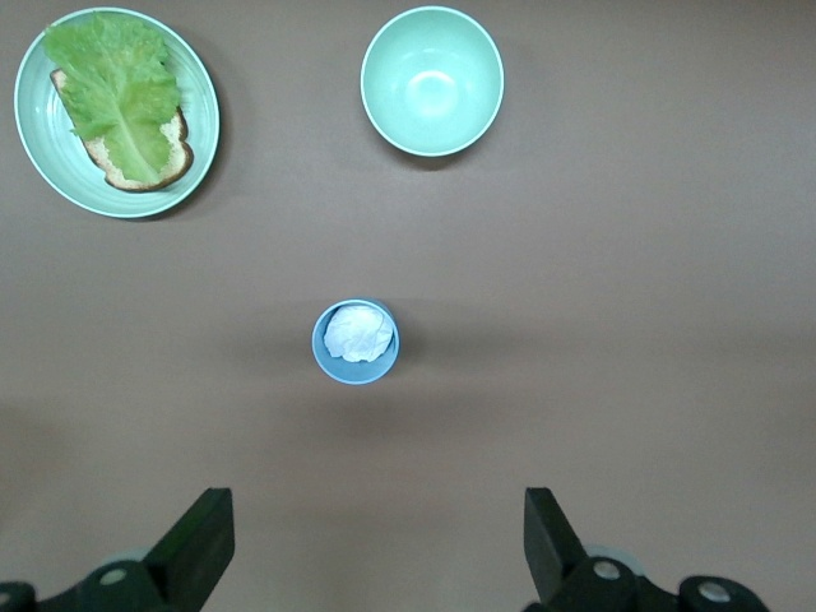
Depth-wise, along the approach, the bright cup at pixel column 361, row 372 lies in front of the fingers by 339mm.
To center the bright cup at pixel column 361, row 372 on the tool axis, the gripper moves 42mm left and 30mm down.
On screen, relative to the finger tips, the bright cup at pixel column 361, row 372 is higher.
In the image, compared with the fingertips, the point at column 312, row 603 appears lower.
